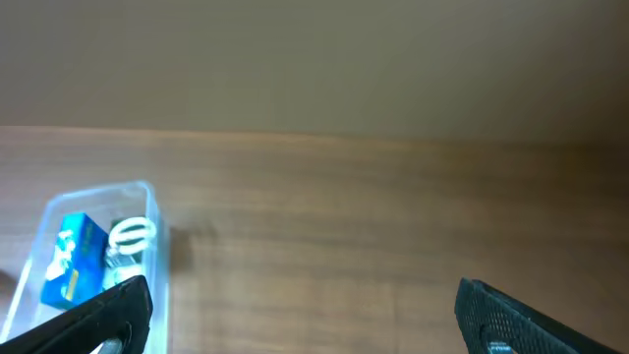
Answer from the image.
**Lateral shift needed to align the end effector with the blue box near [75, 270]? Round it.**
I'd say 28 cm to the left.

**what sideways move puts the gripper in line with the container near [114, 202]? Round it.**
For the container near [114, 202]: 27 cm to the left.

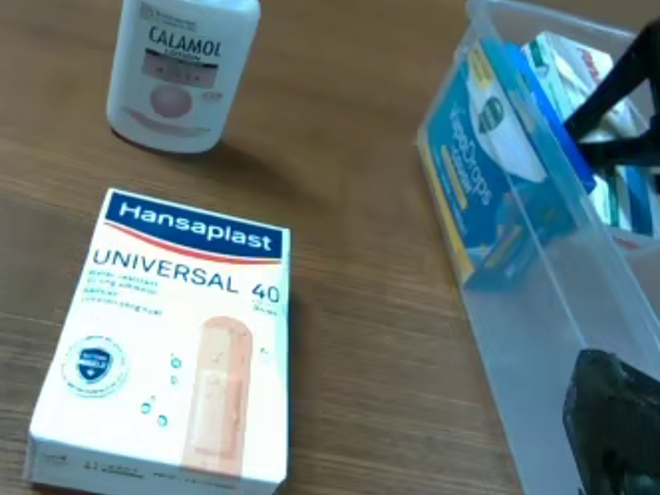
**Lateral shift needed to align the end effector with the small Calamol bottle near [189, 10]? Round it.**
I'd say 3 cm to the left.

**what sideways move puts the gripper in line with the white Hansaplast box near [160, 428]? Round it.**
For the white Hansaplast box near [160, 428]: 3 cm to the left.

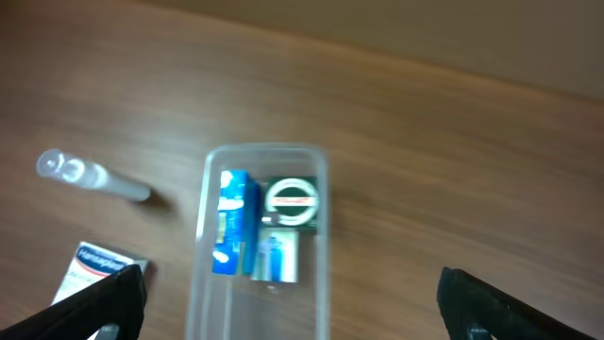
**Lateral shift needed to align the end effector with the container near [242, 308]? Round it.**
I'd say 7 cm to the left.

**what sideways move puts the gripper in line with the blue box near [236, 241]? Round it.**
For the blue box near [236, 241]: 7 cm to the left.

